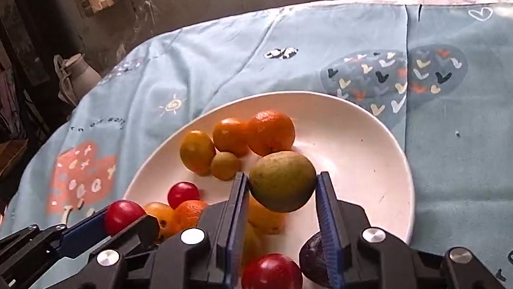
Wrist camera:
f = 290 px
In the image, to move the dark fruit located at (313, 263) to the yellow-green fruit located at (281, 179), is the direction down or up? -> up
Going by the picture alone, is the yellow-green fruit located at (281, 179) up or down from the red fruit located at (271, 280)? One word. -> up
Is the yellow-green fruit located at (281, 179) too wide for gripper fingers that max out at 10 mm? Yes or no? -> yes
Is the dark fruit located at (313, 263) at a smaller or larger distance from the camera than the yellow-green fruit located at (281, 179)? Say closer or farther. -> farther
